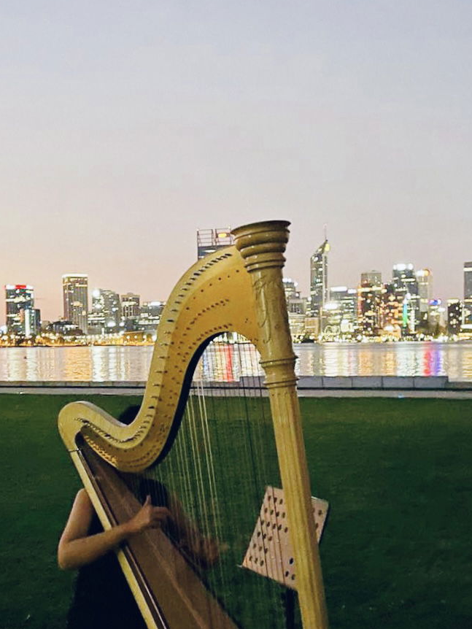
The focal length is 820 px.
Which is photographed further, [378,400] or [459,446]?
[378,400]

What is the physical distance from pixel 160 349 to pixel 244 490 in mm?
4798

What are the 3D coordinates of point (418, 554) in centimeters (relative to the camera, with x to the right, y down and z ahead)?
(126, 165, 555)

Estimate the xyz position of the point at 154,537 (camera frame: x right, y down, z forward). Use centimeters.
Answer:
(-30, 81, 292)

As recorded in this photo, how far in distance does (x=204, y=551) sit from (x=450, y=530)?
12.5ft

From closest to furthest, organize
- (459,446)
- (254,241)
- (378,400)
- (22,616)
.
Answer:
(254,241) → (22,616) → (459,446) → (378,400)

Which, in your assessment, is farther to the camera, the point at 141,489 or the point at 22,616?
the point at 22,616

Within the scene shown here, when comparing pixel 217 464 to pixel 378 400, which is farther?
pixel 378 400

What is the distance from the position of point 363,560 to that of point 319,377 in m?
13.9

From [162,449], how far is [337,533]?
390 cm

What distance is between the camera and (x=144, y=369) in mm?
55244

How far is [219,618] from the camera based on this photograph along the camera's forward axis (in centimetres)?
269

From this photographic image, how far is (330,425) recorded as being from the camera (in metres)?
12.1

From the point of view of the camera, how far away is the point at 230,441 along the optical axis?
144 inches

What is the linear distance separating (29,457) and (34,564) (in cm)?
455

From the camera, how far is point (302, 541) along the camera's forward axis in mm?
1881

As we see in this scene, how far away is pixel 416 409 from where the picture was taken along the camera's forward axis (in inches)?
546

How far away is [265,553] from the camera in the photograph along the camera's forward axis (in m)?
2.87

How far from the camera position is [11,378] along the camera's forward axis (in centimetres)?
4486

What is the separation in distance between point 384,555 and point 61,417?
323 centimetres

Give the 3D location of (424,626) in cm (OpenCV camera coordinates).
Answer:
(101, 166, 426)

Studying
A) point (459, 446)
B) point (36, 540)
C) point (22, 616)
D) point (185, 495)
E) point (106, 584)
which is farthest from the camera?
point (459, 446)

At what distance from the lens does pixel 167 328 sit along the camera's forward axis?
2249 millimetres
